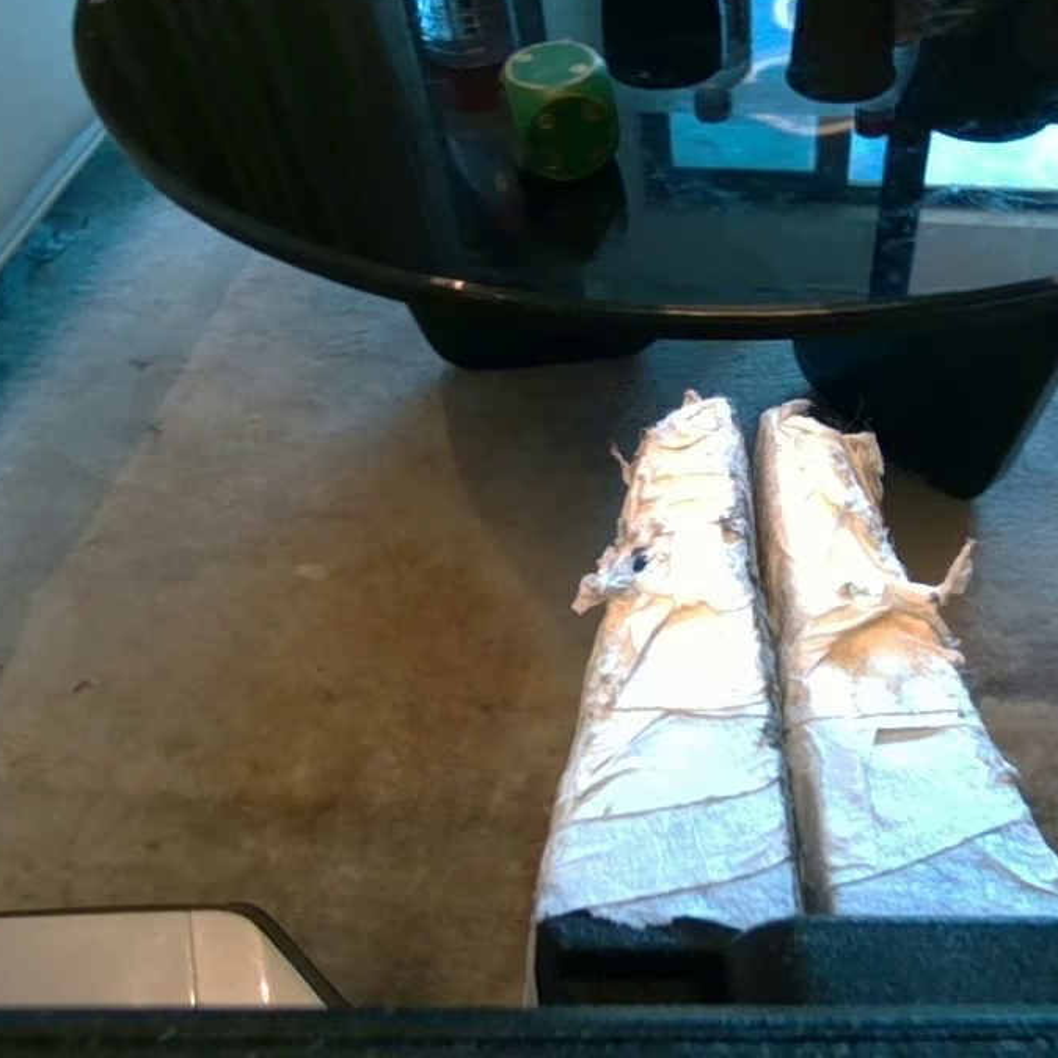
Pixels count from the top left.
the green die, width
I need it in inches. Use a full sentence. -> The true width of the green die is 2 inches.
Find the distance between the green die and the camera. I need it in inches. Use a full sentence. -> Relative to the camera, the green die sits at a depth of 19 inches.
